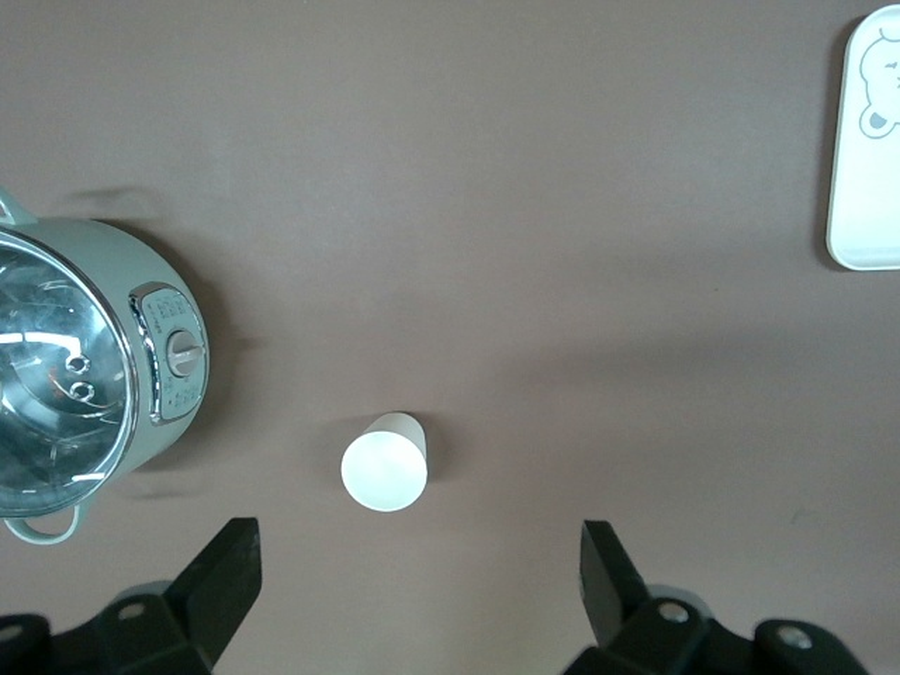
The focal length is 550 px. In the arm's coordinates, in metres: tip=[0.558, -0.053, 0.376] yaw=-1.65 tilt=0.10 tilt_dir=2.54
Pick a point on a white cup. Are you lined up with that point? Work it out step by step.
White cup: at (383, 467)
Where the gripper would land: (462, 340)
Offset right in the picture ≈ -0.069 m
Offset up in the picture ≈ -0.100 m
Picture right, in the arm's axes = (cos(yaw), sin(yaw)) = (cos(-1.65), sin(-1.65)) = (-0.079, -0.997)
Picture up, in the arm's axes = (-sin(yaw), cos(yaw)) = (0.997, -0.079)
Move = offset right × picture right + offset up × picture up = -0.069 × (-0.079, -0.997) + (-0.100) × (0.997, -0.079) = (-0.094, 0.077) m
New position = tip + move = (0.558, -0.053) + (-0.094, 0.077) = (0.464, 0.024) m
Length of the move = √((-0.094)² + 0.077²) = 0.122 m
Lined up (within 0.02 m)? 0.122 ≥ 0.02, so no
